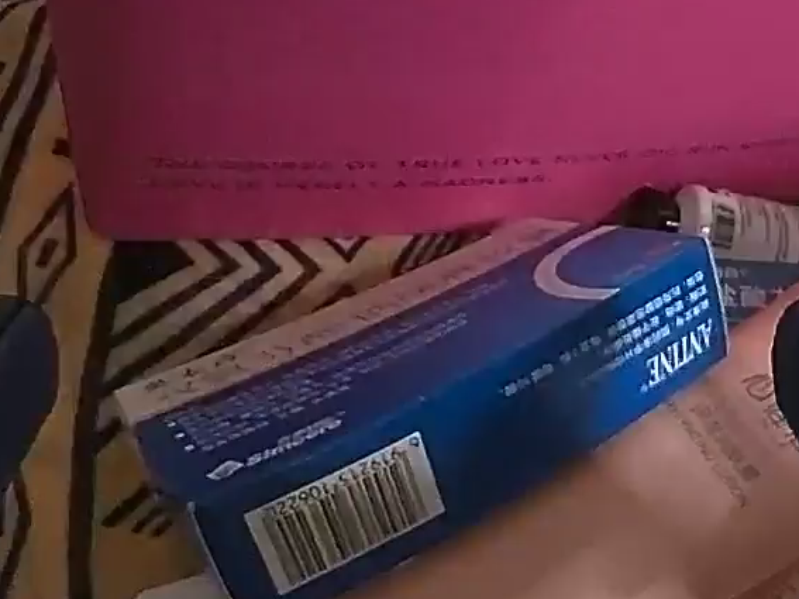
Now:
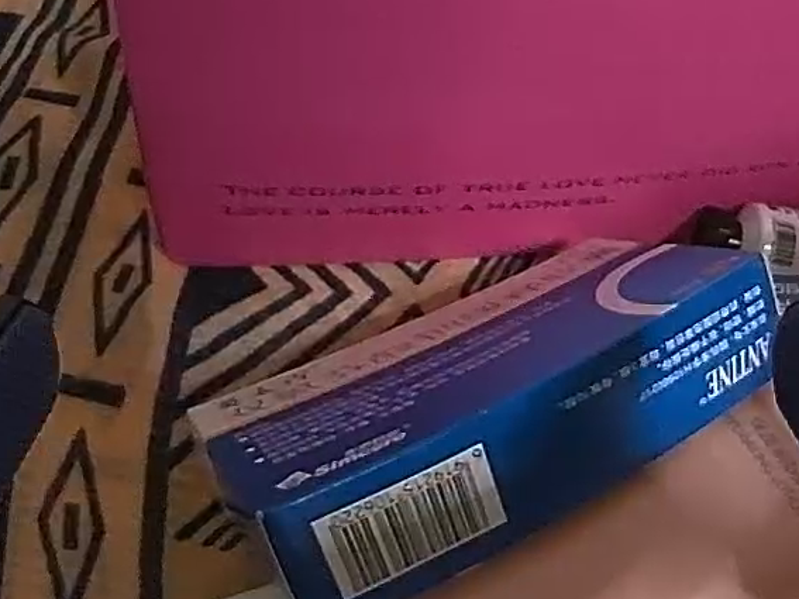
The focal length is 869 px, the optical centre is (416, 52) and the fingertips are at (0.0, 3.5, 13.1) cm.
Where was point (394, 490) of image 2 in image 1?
[330, 479]
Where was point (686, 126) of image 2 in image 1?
[627, 106]
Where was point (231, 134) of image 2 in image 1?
[161, 105]
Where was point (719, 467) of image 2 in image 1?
[661, 455]
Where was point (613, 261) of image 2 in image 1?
[551, 242]
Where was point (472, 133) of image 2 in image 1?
[408, 108]
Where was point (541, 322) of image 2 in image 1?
[479, 304]
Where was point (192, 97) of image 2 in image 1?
[121, 66]
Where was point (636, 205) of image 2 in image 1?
[573, 184]
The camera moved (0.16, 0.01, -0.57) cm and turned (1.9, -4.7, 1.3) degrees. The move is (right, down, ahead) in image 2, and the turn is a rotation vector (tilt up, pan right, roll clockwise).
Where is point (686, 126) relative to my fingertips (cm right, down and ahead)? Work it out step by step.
In image 1: (627, 106)
Lens distortion: too large to triangulate
Estimated depth ~ 19.9 cm
Right of the camera ~ 6.4 cm
Down from the camera ~ 1.7 cm
From the fingertips = (right, down, depth) - fingertips = (6.4, 1.7, 19.9) - (0.0, 3.5, 13.1) = (6.4, -1.8, 6.8) cm
Between the fingers? no
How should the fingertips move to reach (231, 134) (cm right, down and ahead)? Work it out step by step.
In image 1: (161, 105)
Lens distortion: small
Corrected for the turn = (161, 105) rotated by (-1.9, 4.7, -1.3) degrees = (238, 138)
Disparity in x = 238 - 231 = 7 px, too small to triangulate
Estimated depth ~ 18.4 cm
Right of the camera = (x - centre x) * depth / focal length = (231 - 416) * 18.4 / 869 = -3.9 cm
Down from the camera = (y - centre y) * depth / focal length = (134 - 52) * 18.4 / 869 = 1.7 cm
From the fingertips = (right, down, depth) - fingertips = (-3.9, 1.7, 18.4) - (0.0, 3.5, 13.1) = (-3.9, -1.8, 5.3) cm
Between the fingers? no
